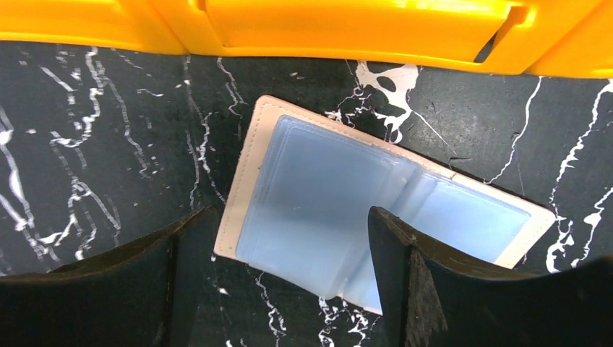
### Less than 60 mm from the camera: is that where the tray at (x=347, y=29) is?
No

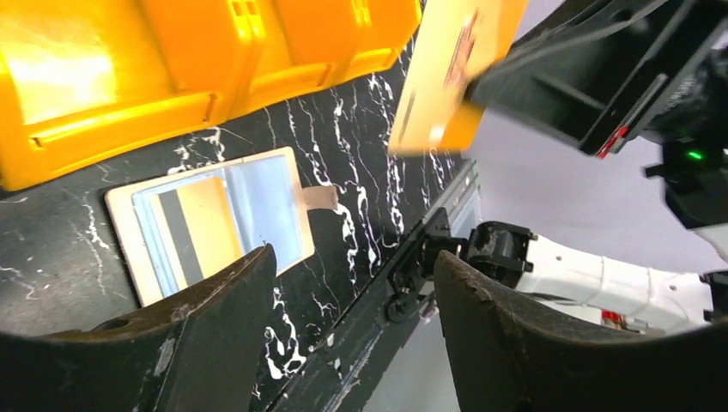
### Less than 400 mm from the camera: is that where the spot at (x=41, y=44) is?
Yes

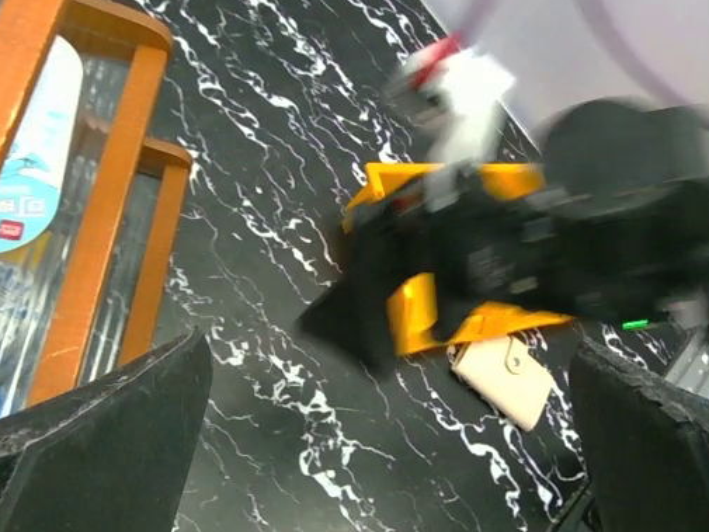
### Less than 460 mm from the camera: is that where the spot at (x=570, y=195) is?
Yes

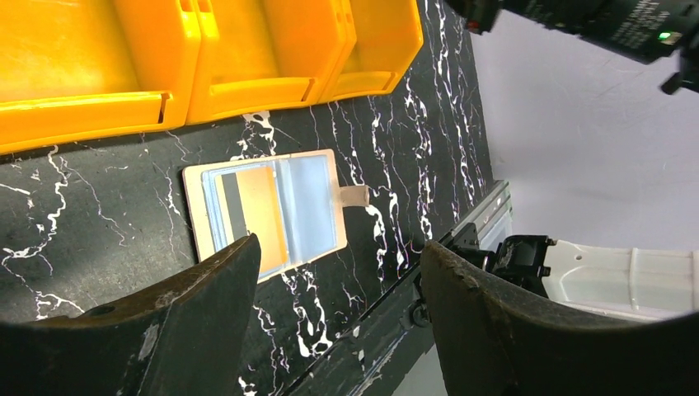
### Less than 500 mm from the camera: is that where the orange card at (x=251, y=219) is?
Yes

